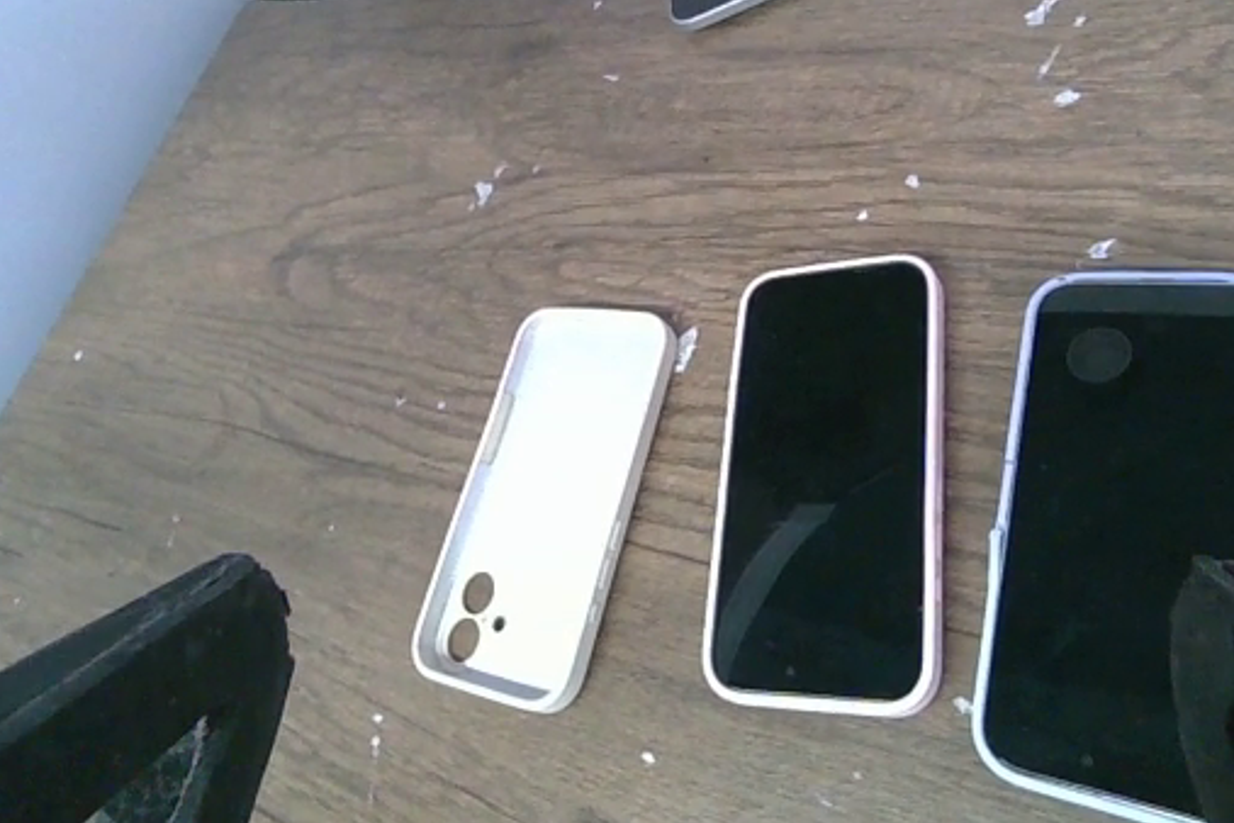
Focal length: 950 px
**For someone being photographed and looking back at this camera, is the purple-cased handset on their left or right?**
left

**Seen through the front of a slide of this image, which side holds the purple-cased handset, right or left?**
right

